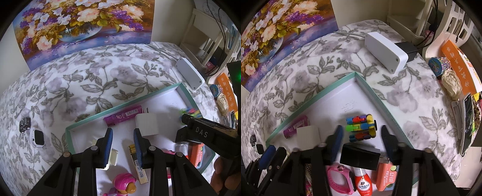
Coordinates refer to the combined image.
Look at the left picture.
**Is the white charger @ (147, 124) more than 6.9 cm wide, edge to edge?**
No

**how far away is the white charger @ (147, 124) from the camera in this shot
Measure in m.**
I'd say 0.158 m.

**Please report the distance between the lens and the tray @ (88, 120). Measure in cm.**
Looks like 16.5 cm.

